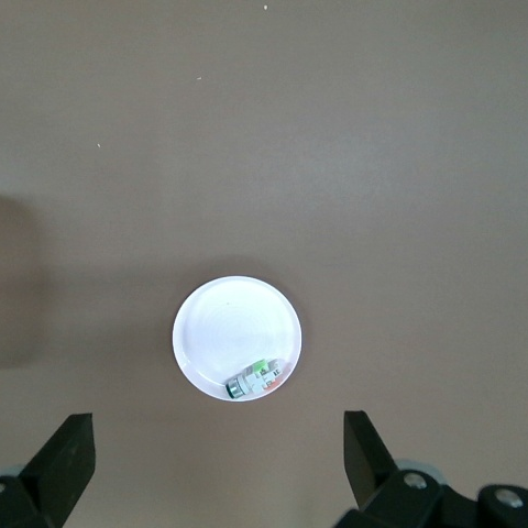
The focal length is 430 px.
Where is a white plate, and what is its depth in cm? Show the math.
Position in the image: (235, 321)
Edges: (173, 338), (300, 338)
Apparent span = 300 - 173 = 127 px
True span ≈ 18.4 cm
Depth = focal length · true span / apparent span = 430 · 18.4 / 127 = 62.3 cm
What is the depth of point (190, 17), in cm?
57.3
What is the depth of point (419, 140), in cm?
58.8
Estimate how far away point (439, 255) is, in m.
0.61
